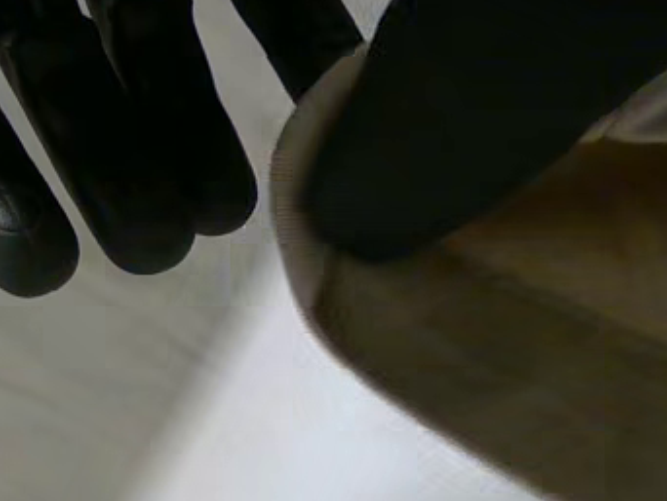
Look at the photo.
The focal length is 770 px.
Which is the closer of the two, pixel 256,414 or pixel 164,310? pixel 256,414
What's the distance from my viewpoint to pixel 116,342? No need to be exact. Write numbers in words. sixty-three centimetres
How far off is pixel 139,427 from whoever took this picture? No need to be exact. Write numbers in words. sixty-three centimetres
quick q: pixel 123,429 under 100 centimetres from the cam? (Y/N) Y
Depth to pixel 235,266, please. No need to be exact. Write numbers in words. seventy centimetres
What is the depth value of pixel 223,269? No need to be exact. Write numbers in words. sixty-nine centimetres
